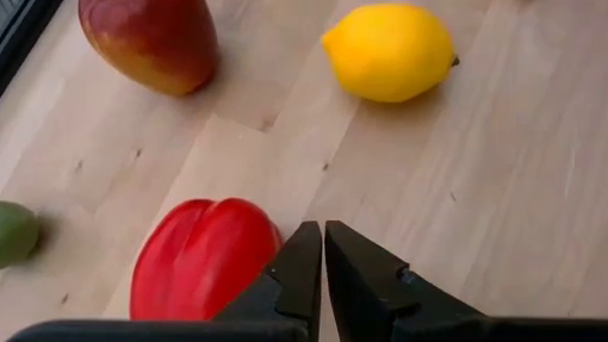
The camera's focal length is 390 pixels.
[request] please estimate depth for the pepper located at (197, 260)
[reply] 16.7 centimetres.
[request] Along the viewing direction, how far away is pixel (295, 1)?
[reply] 28.6 centimetres.
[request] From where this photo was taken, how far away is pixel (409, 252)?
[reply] 21.4 centimetres.
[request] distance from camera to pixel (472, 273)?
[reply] 20.4 centimetres.
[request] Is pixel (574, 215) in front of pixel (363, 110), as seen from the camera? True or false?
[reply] True.
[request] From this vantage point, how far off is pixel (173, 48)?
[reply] 22.8 centimetres.
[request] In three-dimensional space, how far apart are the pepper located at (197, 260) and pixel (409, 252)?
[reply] 11.5 centimetres.
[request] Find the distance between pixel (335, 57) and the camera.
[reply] 22.3 centimetres.
